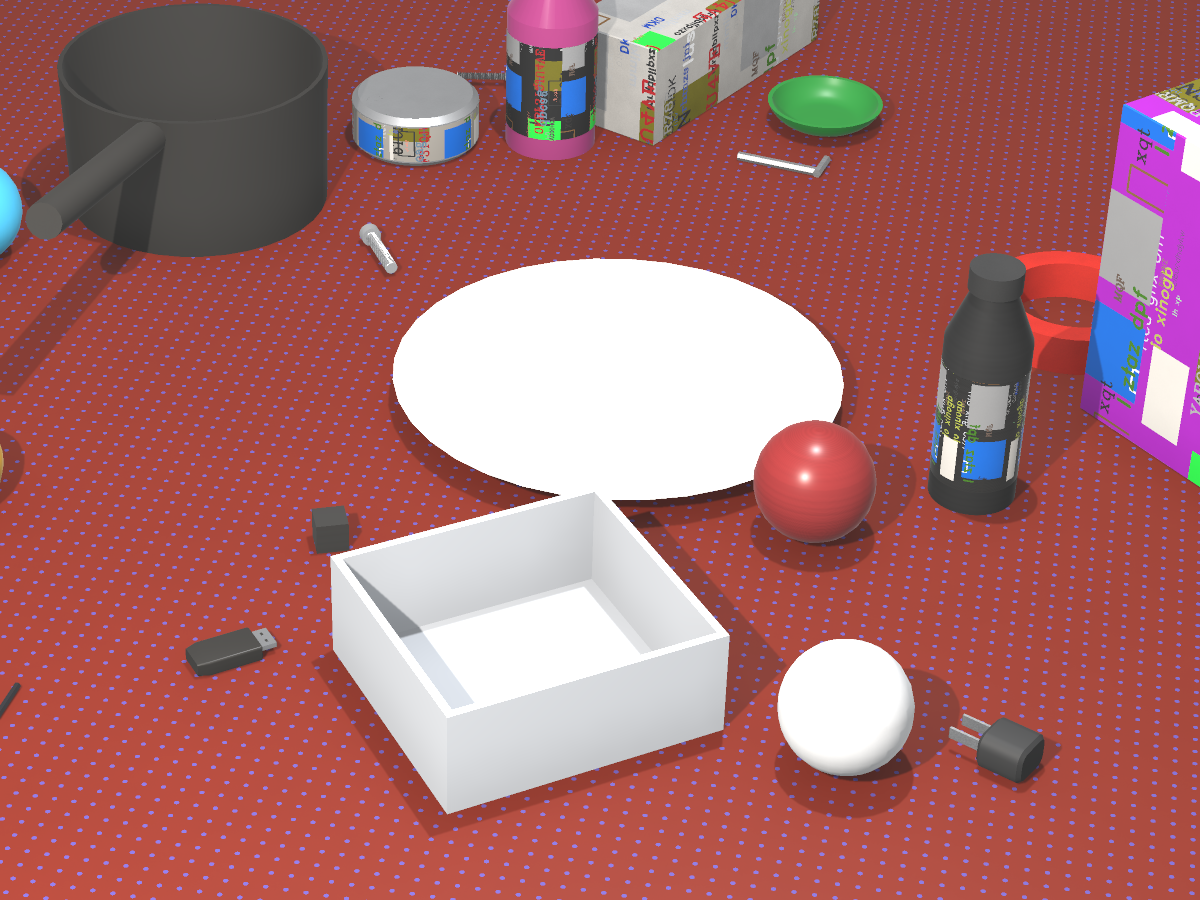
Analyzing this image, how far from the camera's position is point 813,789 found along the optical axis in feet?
4.690

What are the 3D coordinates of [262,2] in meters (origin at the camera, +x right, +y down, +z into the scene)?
(-0.247, -0.328, 2.149)

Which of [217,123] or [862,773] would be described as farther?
[217,123]

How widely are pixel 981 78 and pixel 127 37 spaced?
23.69 inches

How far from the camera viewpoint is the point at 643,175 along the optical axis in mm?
1945

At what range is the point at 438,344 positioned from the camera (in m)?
1.735

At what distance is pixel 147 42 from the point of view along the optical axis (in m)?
1.926

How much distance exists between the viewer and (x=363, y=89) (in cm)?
196.0

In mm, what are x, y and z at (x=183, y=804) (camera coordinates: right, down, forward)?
(-200, 170, 1407)

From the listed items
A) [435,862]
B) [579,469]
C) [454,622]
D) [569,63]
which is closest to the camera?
[435,862]

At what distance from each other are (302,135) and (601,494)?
0.420 meters

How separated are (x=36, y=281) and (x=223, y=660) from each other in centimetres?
41.5

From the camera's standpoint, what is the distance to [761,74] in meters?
2.071

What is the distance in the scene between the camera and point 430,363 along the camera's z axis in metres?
1.718

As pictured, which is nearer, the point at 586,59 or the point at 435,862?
the point at 435,862

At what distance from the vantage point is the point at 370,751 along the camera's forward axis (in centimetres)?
144.4

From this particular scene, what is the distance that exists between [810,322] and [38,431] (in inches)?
18.11
